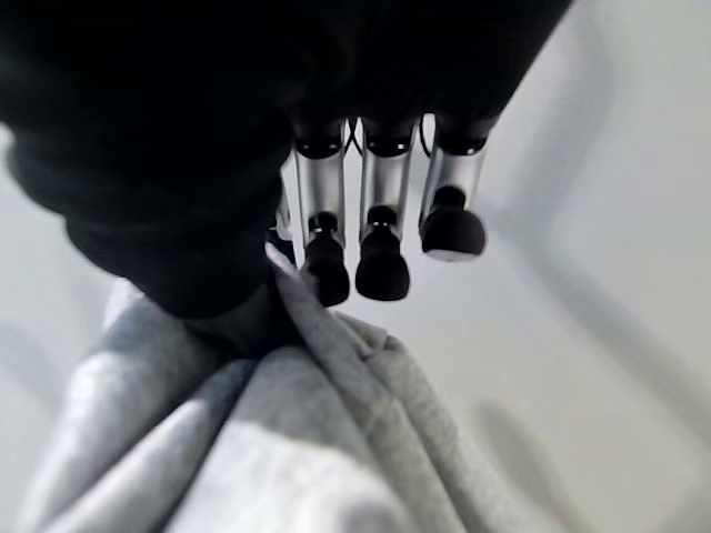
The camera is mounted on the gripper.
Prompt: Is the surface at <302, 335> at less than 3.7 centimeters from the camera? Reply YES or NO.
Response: NO.

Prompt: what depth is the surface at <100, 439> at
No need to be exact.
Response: Roughly 7 centimeters.

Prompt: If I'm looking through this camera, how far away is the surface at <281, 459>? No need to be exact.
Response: Roughly 6 centimeters.

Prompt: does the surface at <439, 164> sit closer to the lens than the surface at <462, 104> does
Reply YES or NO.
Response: NO.

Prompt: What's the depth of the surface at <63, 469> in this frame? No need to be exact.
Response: Roughly 6 centimeters.

